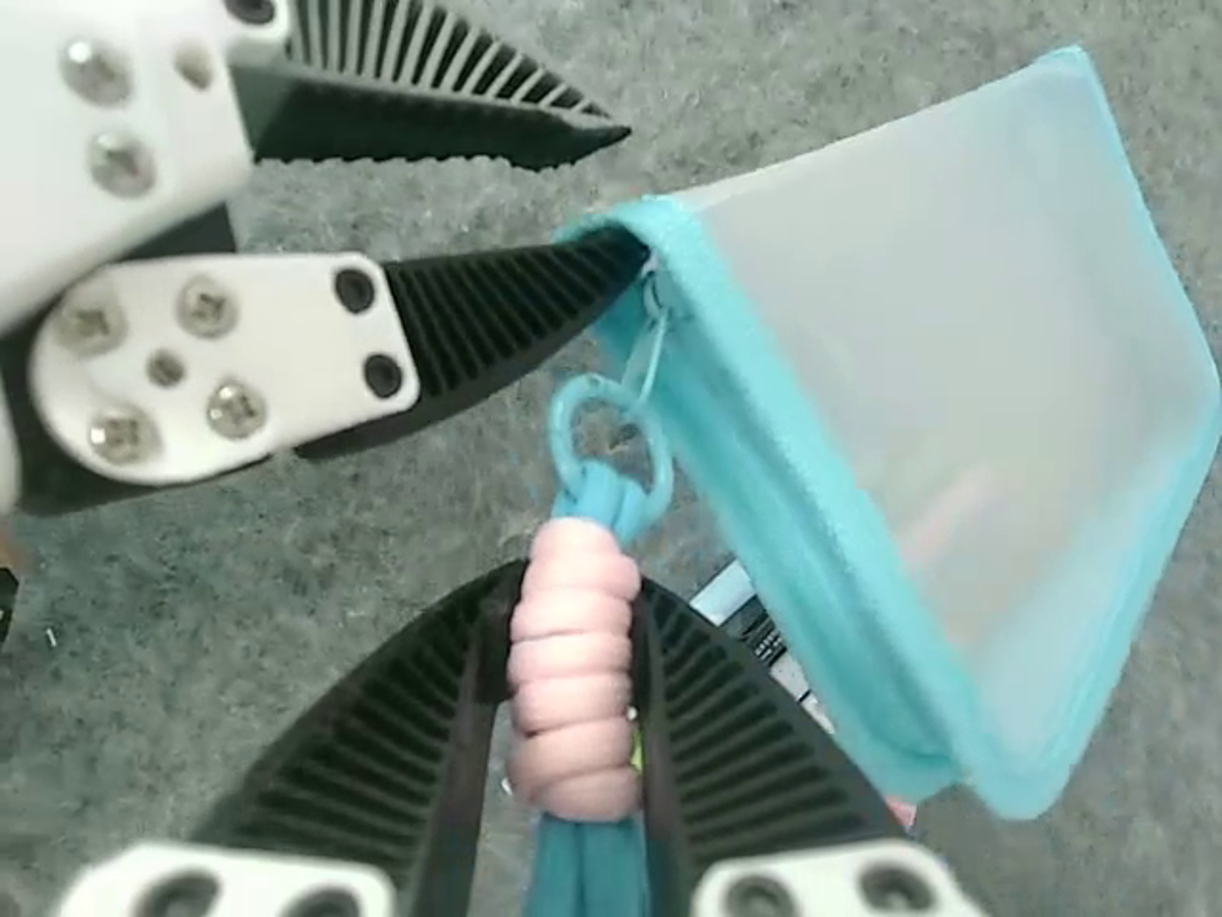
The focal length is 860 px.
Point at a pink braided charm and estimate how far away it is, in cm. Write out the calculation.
Location: (569, 654)
Edges: (573, 820), (575, 518)
Size in the image = sqrt((575 - 573)**2 + (820 - 518)**2) = 302 px
True size ~ 3.9 cm
Distance from the camera = focal length * true size / size in the image = 860 * 3.9 / 302 = 11.1 cm
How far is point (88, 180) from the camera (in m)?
0.075
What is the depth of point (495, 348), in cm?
12.2
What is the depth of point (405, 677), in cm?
10.0
